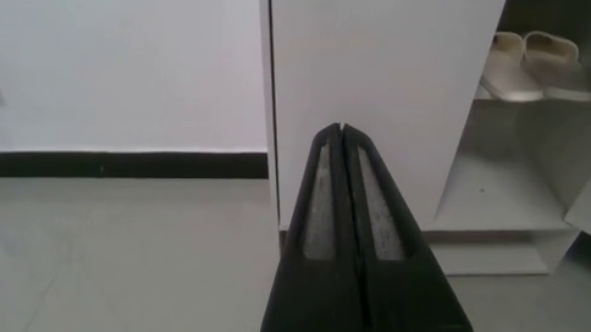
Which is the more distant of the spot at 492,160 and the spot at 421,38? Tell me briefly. The farther one is the spot at 492,160.
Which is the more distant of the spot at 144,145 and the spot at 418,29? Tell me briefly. The farther one is the spot at 144,145.
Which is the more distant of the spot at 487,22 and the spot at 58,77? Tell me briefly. The farther one is the spot at 58,77.
